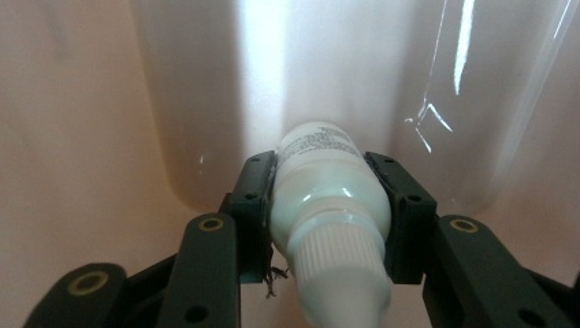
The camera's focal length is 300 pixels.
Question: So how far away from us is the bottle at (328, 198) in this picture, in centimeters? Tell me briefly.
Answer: The range from the camera to the bottle at (328, 198) is 7.3 centimeters.

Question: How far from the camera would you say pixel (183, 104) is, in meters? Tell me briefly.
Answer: Pixel (183, 104) sits 0.117 meters from the camera.

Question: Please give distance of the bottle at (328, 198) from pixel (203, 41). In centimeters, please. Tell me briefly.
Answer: The straight-line distance between the bottle at (328, 198) and pixel (203, 41) is 7.3 centimeters.

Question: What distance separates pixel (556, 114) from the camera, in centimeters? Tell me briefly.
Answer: In this image, the depth of pixel (556, 114) is roughly 10.6 centimeters.

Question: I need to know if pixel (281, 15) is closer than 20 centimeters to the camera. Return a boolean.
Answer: true

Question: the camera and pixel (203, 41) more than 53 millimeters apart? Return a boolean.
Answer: true

